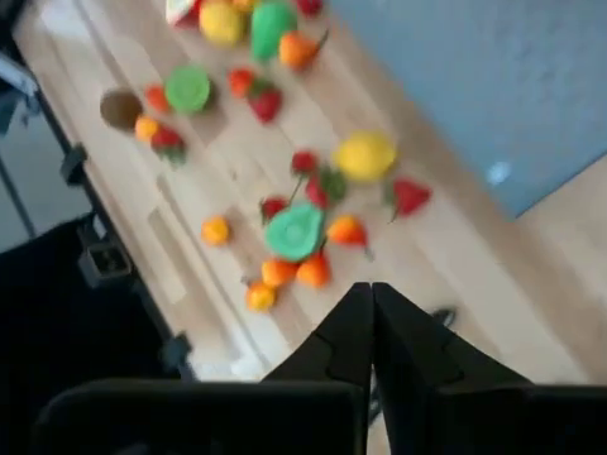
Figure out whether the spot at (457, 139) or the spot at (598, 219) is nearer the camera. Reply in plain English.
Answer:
From the camera's viewpoint, the closer of the spot at (598, 219) and the spot at (457, 139) is the spot at (457, 139).
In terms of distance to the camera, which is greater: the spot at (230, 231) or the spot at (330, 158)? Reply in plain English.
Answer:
Depth comparison of the spot at (230, 231) and the spot at (330, 158): the farther is the spot at (230, 231).
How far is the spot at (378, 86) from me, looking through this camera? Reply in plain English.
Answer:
In this image, the depth of the spot at (378, 86) is roughly 36.8cm.
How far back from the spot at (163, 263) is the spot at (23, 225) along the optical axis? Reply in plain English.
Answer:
In this image, the spot at (23, 225) is behind the spot at (163, 263) by roughly 169.2cm.
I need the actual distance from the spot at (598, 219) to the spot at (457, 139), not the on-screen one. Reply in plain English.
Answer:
Measured in 3D, the distance from the spot at (598, 219) to the spot at (457, 139) is 16.3cm.
